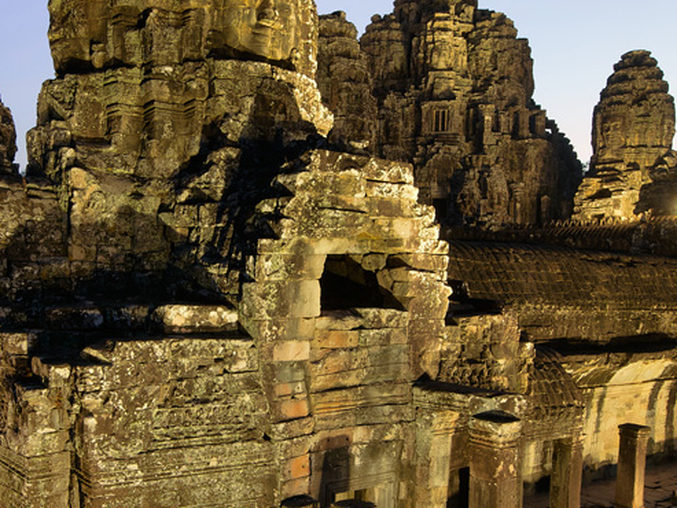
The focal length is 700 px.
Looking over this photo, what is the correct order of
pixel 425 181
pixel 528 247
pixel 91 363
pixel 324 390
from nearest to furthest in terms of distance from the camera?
pixel 91 363 → pixel 324 390 → pixel 528 247 → pixel 425 181

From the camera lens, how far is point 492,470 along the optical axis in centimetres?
735

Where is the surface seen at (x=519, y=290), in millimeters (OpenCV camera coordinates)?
(3054, 613, 12680)

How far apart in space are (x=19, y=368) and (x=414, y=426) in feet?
13.8

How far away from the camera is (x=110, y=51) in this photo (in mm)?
8831

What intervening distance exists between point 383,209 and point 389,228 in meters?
0.22

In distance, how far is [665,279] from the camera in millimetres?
15613

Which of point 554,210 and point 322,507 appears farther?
point 554,210

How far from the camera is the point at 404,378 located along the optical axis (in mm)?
7741

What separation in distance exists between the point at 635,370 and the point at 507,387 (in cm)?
674

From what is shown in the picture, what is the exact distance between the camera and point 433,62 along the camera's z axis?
31897 mm

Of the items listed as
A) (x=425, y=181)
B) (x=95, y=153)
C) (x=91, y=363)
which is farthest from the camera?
(x=425, y=181)

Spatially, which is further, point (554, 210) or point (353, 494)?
point (554, 210)

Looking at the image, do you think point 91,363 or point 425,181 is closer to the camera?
point 91,363

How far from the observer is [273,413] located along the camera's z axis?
6.57 meters

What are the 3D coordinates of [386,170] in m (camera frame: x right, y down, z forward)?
(0.46, -0.89, 7.45)

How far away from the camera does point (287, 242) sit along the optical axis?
264 inches

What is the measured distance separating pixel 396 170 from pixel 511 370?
10.2ft

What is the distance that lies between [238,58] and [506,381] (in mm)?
5207

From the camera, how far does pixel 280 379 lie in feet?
21.7

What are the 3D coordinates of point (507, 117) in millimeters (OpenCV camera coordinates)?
(7453, -6295, 32992)

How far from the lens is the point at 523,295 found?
12.6m

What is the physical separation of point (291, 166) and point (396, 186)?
126 centimetres
